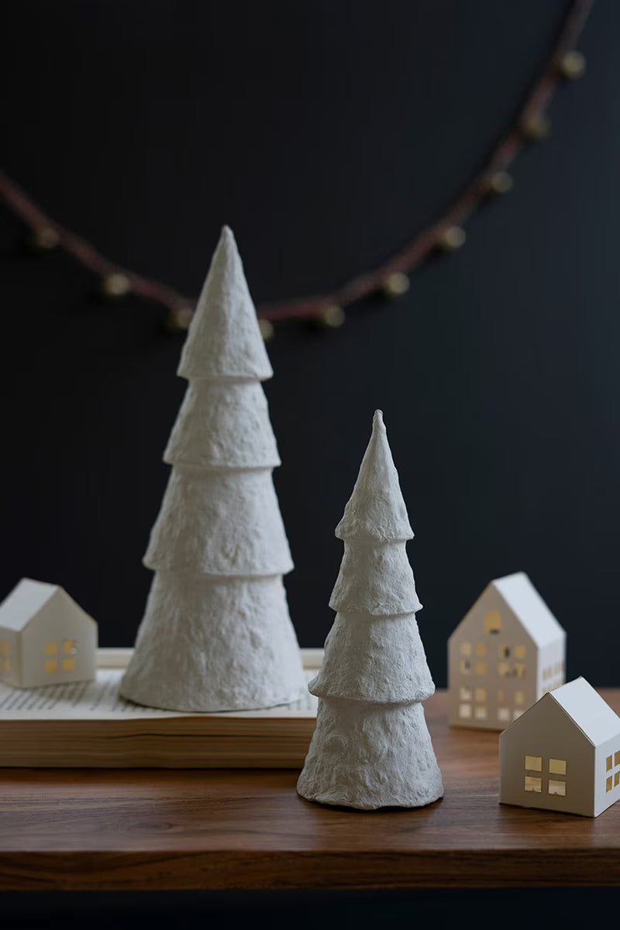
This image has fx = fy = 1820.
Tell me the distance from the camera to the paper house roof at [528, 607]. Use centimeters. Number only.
107.7

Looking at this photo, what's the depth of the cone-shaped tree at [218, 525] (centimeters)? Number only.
99.8

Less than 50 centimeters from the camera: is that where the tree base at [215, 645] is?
no

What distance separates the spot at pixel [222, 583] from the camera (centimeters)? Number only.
99.6

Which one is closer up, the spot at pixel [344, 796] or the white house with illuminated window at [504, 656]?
spot at pixel [344, 796]

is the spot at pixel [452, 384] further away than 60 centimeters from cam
yes

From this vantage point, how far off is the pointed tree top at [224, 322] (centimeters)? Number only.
100.4

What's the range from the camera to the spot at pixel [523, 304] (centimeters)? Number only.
128.3

